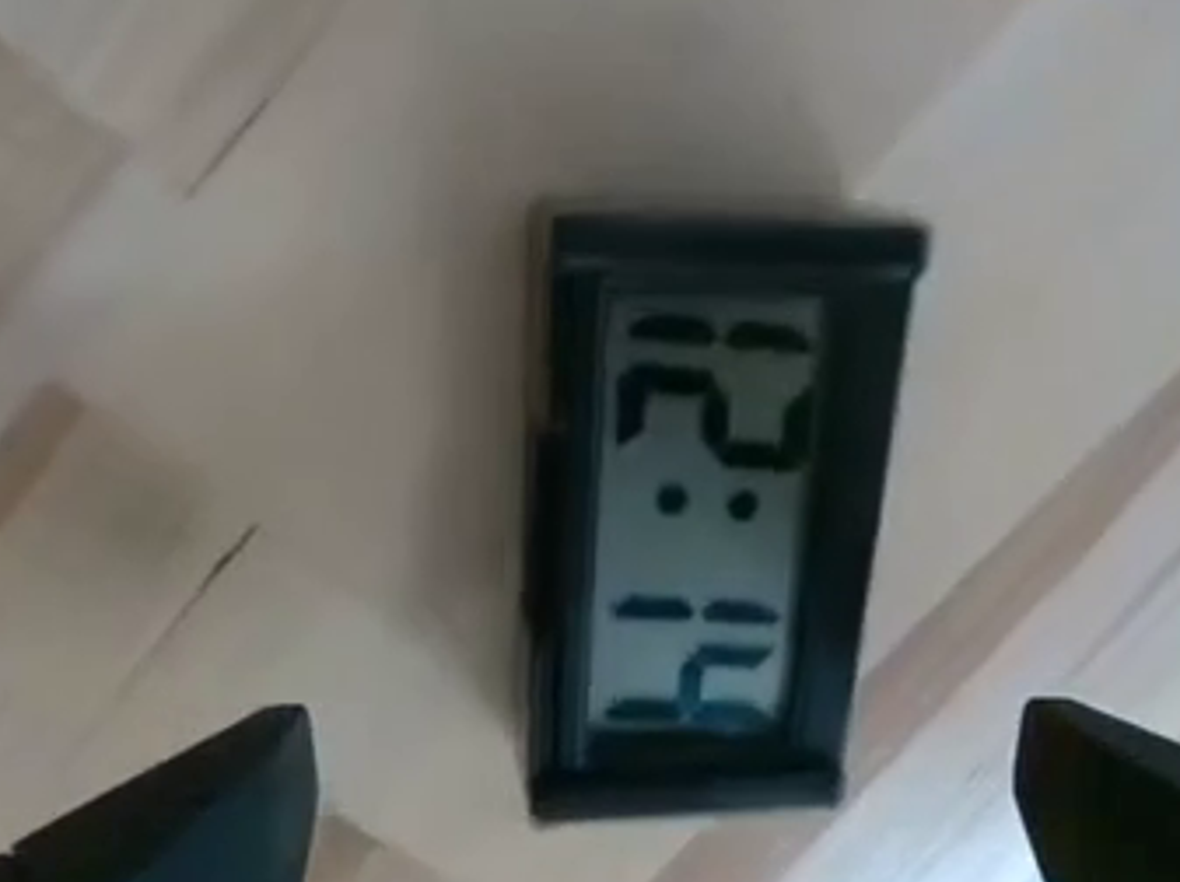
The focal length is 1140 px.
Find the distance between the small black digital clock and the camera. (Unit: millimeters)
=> I'd say 110 mm.
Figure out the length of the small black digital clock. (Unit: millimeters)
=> Approximately 59 mm.
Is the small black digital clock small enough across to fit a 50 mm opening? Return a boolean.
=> True
